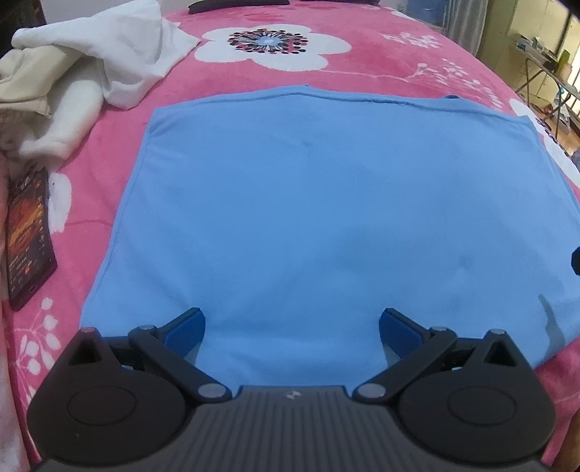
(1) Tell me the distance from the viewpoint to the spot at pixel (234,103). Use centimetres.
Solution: The spot at pixel (234,103) sits about 22.7 cm away.
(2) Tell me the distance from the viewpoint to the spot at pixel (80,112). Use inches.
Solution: 8.4 in from the camera.
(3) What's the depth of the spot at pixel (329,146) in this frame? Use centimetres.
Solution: The camera is 20.0 cm from the spot at pixel (329,146).
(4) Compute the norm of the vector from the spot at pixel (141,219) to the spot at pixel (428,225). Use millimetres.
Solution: It comes to 197 mm.
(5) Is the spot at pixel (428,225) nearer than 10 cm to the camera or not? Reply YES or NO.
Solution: NO.
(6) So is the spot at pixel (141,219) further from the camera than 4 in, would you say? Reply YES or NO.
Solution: YES.
